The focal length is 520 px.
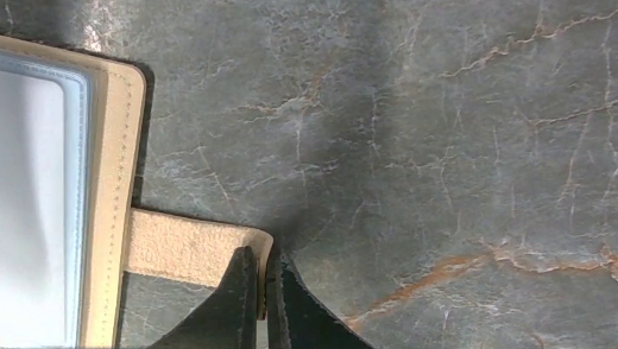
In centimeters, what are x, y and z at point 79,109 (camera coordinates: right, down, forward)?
(-6.1, -1.7, 13.2)

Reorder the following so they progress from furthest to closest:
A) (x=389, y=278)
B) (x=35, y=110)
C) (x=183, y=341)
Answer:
(x=389, y=278)
(x=35, y=110)
(x=183, y=341)

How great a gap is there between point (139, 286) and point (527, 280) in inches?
4.64

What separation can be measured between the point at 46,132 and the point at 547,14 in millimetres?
130

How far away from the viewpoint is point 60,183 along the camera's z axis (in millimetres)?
137

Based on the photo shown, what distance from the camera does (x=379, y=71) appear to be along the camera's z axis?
0.134 metres

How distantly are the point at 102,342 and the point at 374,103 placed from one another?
11.4 cm

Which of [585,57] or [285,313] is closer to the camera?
[285,313]

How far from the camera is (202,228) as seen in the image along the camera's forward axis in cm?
14.7

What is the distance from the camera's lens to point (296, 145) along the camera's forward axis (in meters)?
0.140

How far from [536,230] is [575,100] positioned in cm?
3.8

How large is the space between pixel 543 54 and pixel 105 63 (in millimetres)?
111

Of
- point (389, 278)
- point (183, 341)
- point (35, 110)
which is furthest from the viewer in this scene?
point (389, 278)

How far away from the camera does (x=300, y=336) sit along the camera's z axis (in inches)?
3.24

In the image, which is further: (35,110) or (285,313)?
(35,110)

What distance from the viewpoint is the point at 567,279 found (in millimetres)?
156

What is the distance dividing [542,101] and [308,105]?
6.0 centimetres

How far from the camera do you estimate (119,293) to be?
155mm

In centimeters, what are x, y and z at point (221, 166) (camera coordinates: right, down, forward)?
(-2.5, -0.2, 14.2)

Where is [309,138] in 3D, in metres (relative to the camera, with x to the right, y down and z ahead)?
(0.000, -0.010, 0.140)

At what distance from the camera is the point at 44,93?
0.129 m

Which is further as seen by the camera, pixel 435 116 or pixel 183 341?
pixel 435 116

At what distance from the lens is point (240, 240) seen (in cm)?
14.9
